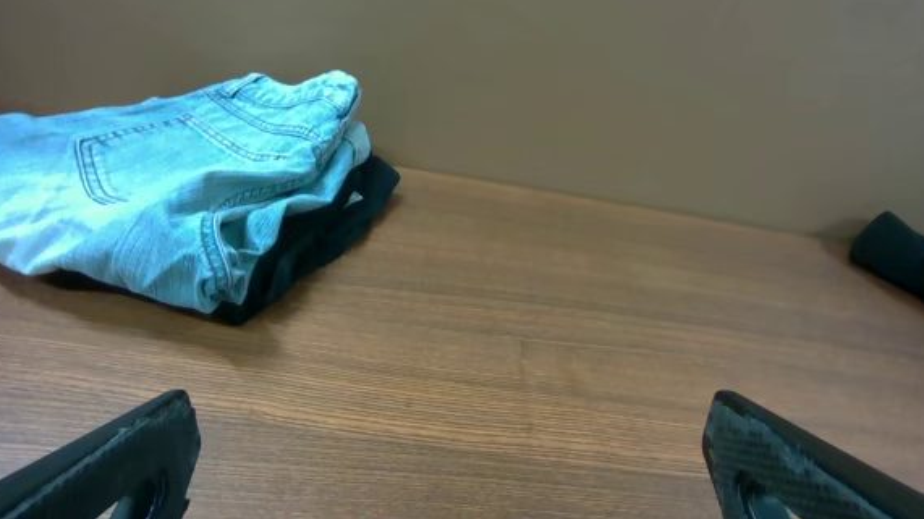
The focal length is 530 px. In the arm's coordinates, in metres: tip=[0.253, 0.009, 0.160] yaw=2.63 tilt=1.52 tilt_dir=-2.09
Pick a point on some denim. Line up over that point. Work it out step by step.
Denim: at (180, 156)
Where the gripper would land: below the image
Error right in the image: about -0.211 m
Error up in the image: about 0.340 m
Image right, in the arm's axes = (cos(yaw), sin(yaw)) = (cos(2.63), sin(2.63)) = (-0.872, 0.490)
Image up, in the arm's axes = (-sin(yaw), cos(yaw)) = (-0.490, -0.872)
Move = error right * image right + error up * image up = -0.211 * (-0.872, 0.490) + 0.340 * (-0.490, -0.872) = (0.017, -0.400) m
New position = tip + move = (0.253, 0.009) + (0.017, -0.400) = (0.270, -0.391) m
Length of the move = sqrt(0.017^2 + (-0.400)^2) = 0.400 m
Lined up before the move (within 0.02 m)? 0.400 >= 0.02, so no
